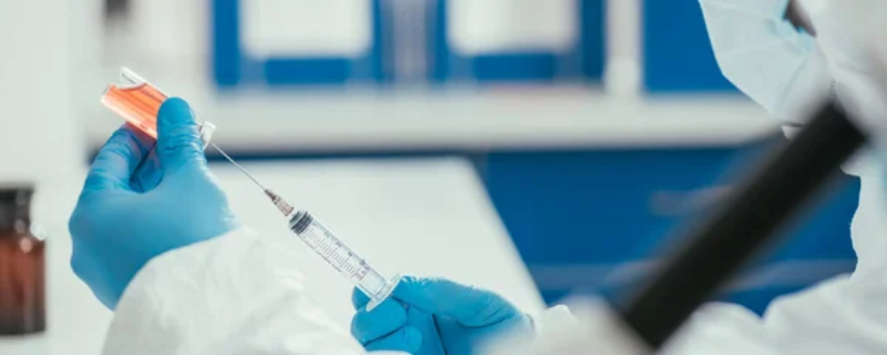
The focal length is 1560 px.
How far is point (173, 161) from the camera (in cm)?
74.4
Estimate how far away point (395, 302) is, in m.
0.773
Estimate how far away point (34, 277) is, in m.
0.871
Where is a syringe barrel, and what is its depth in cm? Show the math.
Pixel: (342, 258)
Edges: (291, 215), (386, 296)
Apparent span = sqrt((386 - 291)**2 + (296 - 215)**2) = 125 px
Physical span ~ 6.4 cm
Distance = focal length * physical span / apparent span = 1560 * 6.4 / 125 = 79.9 cm
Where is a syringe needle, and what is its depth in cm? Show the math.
Pixel: (268, 191)
Edges: (210, 144), (291, 212)
Apparent span = sqrt((291 - 210)**2 + (212 - 144)**2) = 106 px
Physical span ~ 5.4 cm
Distance = focal length * physical span / apparent span = 1560 * 5.4 / 106 = 79.5 cm
